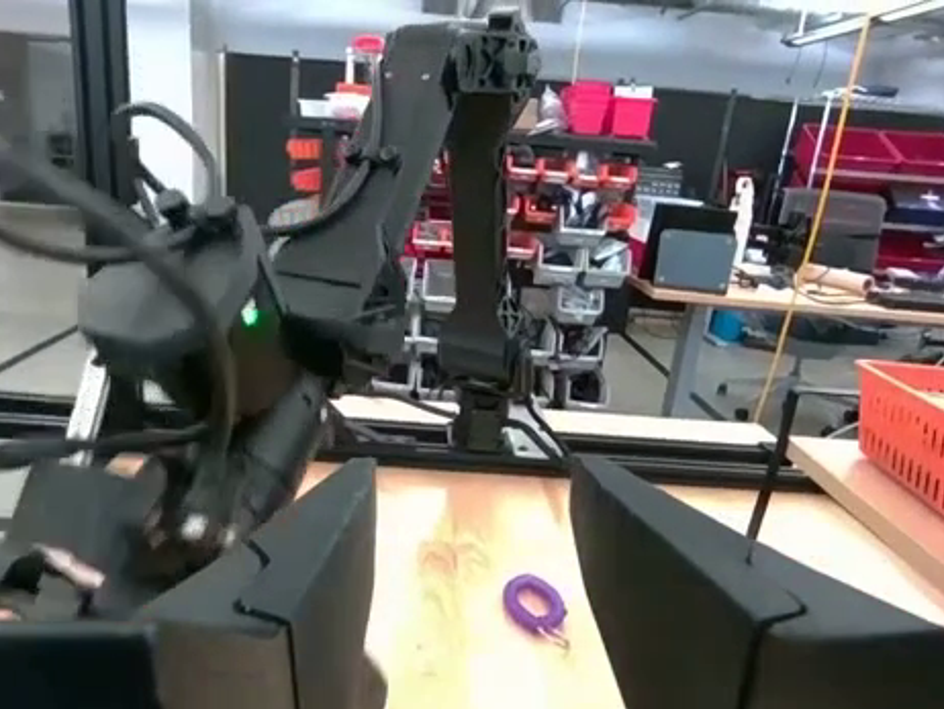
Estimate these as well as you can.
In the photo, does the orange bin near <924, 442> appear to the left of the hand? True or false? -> false
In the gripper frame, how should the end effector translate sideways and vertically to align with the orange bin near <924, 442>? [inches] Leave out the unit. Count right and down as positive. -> [10.1, 3.8]
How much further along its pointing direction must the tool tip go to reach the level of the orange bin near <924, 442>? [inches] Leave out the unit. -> 8.3
